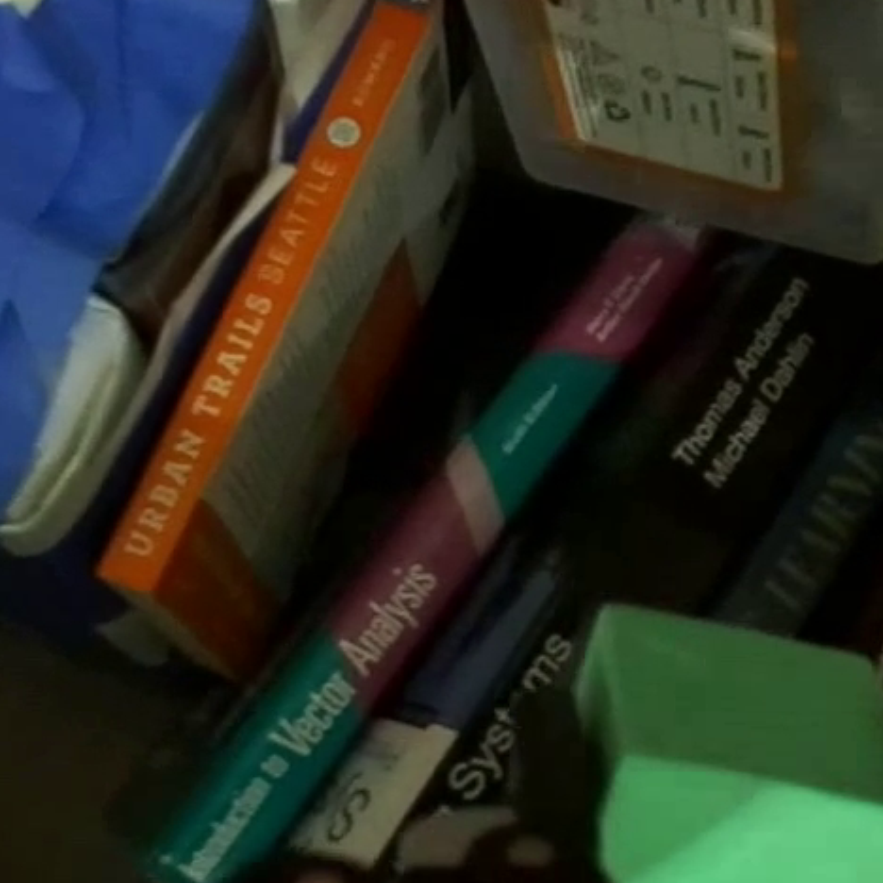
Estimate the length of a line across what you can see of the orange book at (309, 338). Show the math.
Physical size ≈ 16.5 cm
Endpoints: (167, 636), (446, 54)
Size in the image = √((446 - 167)² + (636 - 54)²) = 645 px
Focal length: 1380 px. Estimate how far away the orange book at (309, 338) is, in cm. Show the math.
Distance from the camera = focal length × physical size / size in the image = 1380 × 16.5 / 645 = 35.3 cm
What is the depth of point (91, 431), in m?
0.29
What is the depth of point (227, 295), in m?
0.32
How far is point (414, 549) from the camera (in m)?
0.34
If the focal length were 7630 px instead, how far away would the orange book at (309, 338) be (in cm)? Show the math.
Distance from the camera = focal length × physical size / size in the image = 7630 × 16.5 / 645 = 195.2 cm
